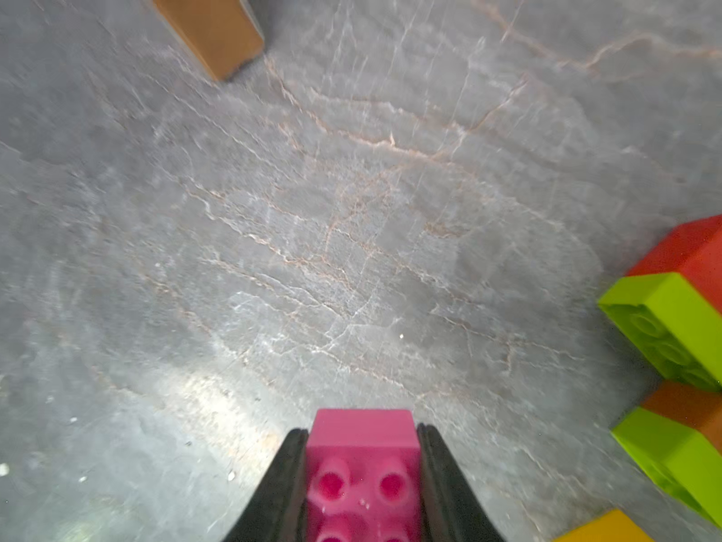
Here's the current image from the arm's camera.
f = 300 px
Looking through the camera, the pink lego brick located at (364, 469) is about eighty millimetres away.
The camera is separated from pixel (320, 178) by one hundred eighty-two millimetres.
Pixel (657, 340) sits one hundred forty-five millimetres from the camera.
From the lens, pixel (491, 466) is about one hundred sixty millimetres away.
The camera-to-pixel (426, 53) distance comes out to one hundred eighty-two millimetres.
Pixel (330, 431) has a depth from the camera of eighty-seven millimetres.
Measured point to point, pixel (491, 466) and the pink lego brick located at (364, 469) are one hundred fifteen millimetres apart.
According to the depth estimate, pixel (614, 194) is one hundred sixty-five millimetres from the camera.
